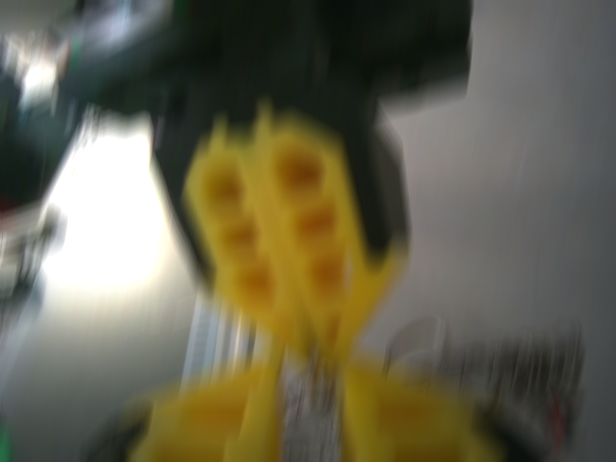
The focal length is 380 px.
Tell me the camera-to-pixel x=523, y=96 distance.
15.6 inches.
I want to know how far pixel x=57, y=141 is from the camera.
126.2 inches.
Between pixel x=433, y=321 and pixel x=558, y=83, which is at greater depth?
Pixel x=558, y=83.
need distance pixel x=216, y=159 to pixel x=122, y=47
1.4 inches.
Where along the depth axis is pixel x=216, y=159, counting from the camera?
3.3 inches.
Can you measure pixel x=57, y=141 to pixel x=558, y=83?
147.1 inches.
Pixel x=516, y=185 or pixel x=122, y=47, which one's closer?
Pixel x=122, y=47.
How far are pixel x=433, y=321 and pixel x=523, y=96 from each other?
10.3 inches.
